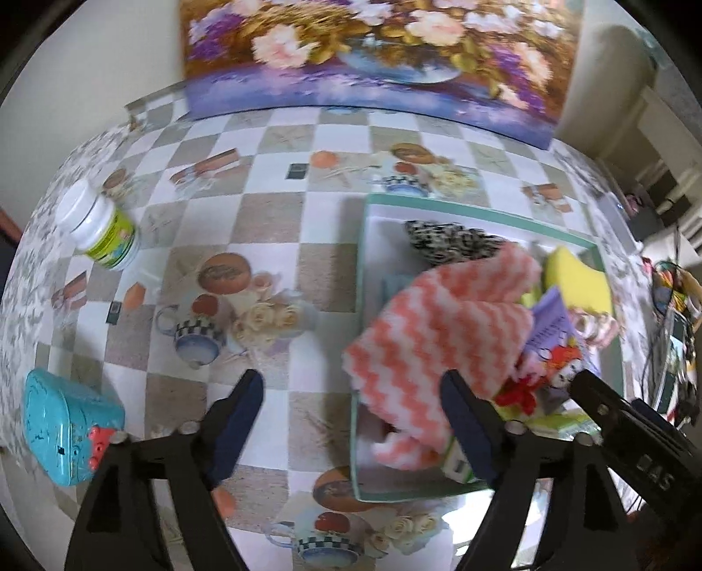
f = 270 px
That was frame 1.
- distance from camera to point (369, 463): 168 mm
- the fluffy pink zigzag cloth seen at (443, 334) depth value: 151 mm
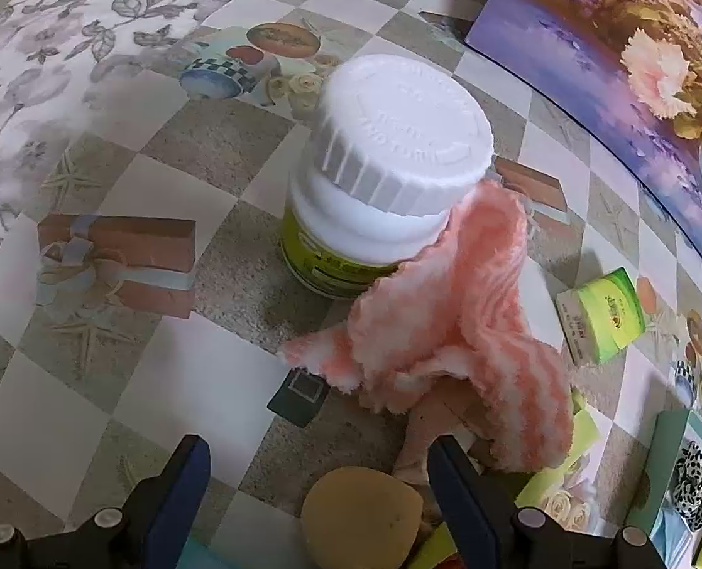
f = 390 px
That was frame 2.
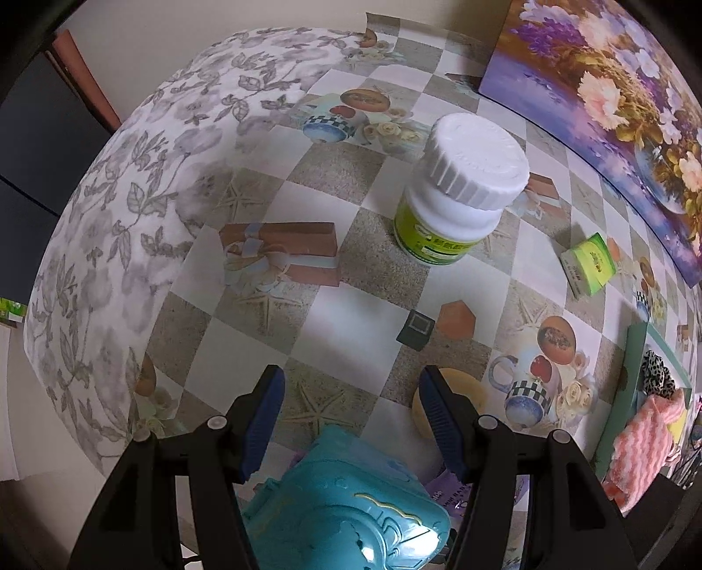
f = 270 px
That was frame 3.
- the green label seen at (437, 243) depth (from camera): 144 mm
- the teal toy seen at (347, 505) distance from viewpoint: 80 mm
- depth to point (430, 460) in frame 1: 143 mm
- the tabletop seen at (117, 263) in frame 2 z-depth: 163 mm
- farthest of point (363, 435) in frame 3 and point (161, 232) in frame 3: point (161, 232) in frame 3
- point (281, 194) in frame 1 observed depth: 246 mm
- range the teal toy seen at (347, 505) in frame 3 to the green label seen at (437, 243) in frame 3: 136 mm
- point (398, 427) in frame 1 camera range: 142 mm
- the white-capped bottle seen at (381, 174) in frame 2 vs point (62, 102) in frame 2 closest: the white-capped bottle seen at (381, 174) in frame 2
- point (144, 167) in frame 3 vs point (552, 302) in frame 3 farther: point (144, 167) in frame 3
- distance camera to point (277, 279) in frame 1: 216 mm
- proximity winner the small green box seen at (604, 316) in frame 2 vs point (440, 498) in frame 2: point (440, 498) in frame 2
